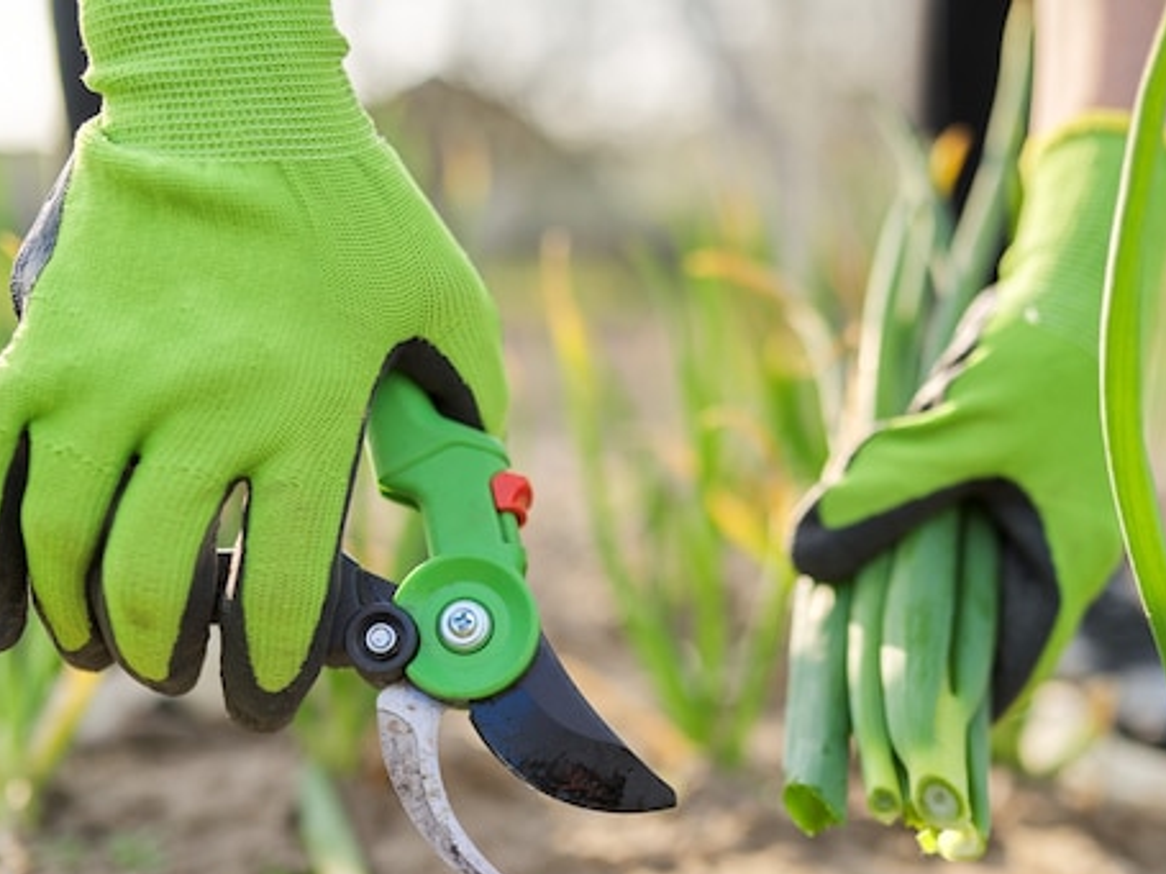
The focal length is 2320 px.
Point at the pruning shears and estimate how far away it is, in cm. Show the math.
Pixel: (462, 636)
Endpoints: (375, 390), (575, 806)
Apparent size = √((575 − 375)² + (806 − 390)²) = 462 px
Actual size ≈ 11.6 cm
Distance from the camera = focal length × actual size / apparent size = 2320 × 11.6 / 462 = 58.3 cm
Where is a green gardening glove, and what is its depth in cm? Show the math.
Pixel: (1013, 411)
Endpoints: (998, 713), (1116, 119)
Apparent size = √((1116 − 998)² + (713 − 119)²) = 606 px
Actual size ≈ 18.3 cm
Distance from the camera = focal length × actual size / apparent size = 2320 × 18.3 / 606 = 70.1 cm
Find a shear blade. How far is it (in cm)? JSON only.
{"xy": [431, 790], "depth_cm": 58.1}
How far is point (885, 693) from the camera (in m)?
0.659
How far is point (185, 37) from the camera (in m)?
0.584
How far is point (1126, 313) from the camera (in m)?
0.563
